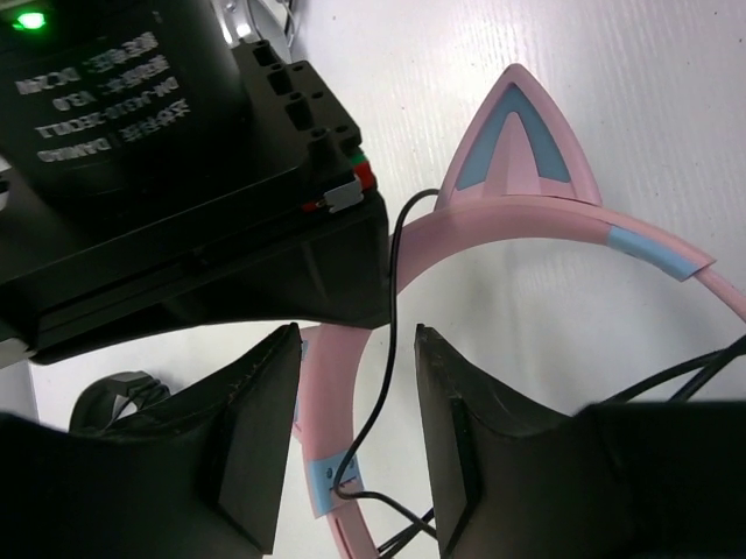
does the gripper's pointing line pass within 5 cm of the cat ear seen at <519, 148>
=> no
Would a 5 cm advance of the TCP along its approach vector fall short of the headband?
=> no
What distance along the pointing axis separates the jaws from the cat ear seen at <519, 148>?
=> Approximately 4.2 cm.
Give me the depth of the green light.
=> Roughly 7.3 cm from the viewpoint.
